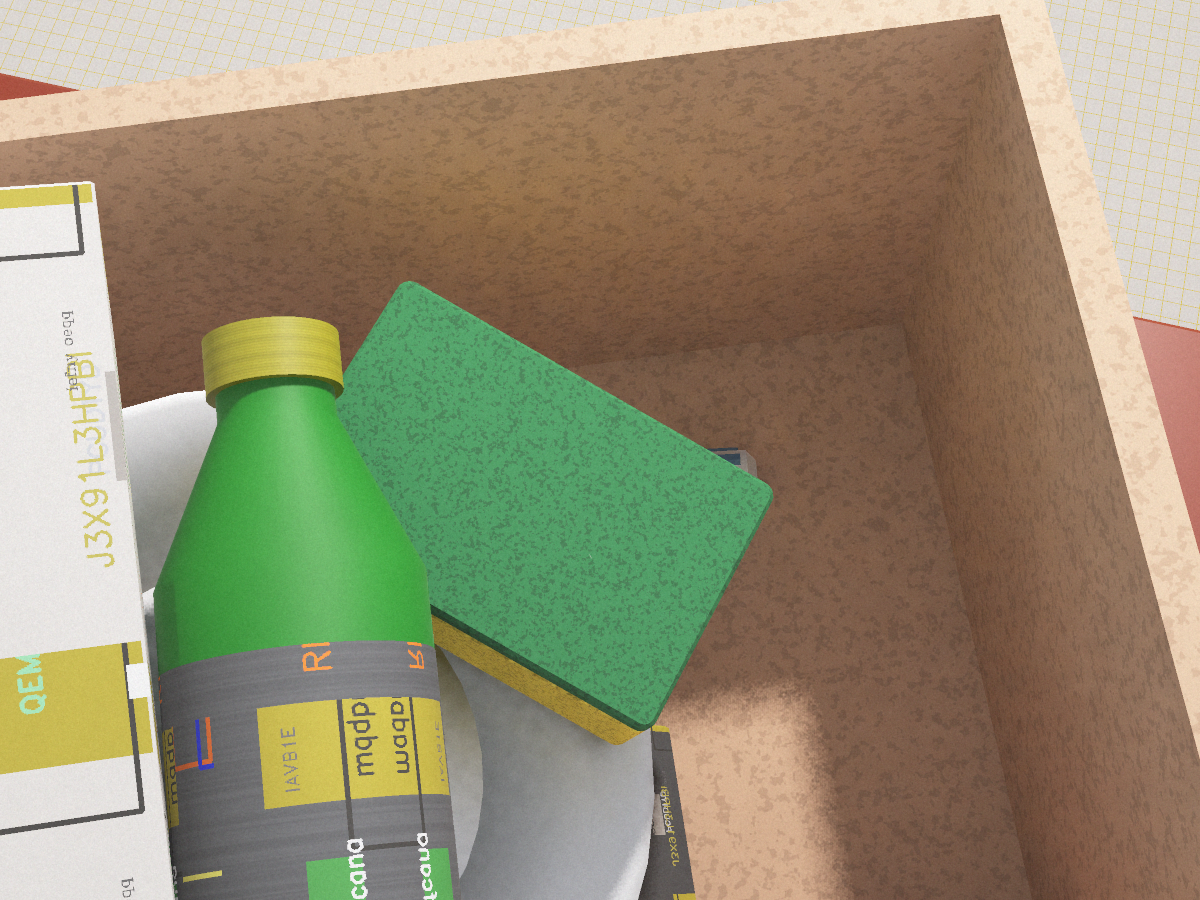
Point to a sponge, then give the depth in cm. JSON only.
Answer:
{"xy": [545, 513], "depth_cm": 42.4}

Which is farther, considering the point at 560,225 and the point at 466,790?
the point at 560,225

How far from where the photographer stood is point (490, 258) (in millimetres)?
509

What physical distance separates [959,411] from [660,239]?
0.100 m

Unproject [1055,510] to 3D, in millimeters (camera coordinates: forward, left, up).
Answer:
(443, -111, -15)

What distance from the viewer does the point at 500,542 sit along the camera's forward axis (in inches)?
16.54

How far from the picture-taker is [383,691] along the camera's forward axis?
36.3cm

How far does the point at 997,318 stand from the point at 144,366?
24.8 cm

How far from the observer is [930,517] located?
563 millimetres

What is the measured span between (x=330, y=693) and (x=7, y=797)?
0.069 metres

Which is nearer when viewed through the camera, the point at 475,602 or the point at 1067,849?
the point at 475,602

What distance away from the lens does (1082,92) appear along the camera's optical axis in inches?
62.96

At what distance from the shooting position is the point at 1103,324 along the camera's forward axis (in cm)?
40.2

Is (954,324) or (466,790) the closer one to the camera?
(466,790)

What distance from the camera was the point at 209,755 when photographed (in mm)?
357

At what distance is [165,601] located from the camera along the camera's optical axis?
0.372 meters

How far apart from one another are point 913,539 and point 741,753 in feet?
0.283

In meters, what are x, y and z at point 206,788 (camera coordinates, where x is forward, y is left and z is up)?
(0.356, 0.077, -0.066)
